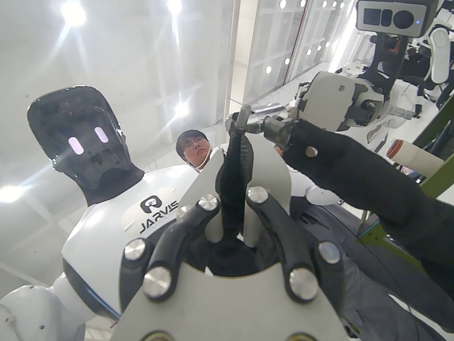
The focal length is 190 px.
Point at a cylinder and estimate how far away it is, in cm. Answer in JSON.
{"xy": [402, 152], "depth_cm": 61.9}
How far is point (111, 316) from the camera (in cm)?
26.8
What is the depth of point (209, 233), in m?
0.086
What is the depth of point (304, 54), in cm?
718.1
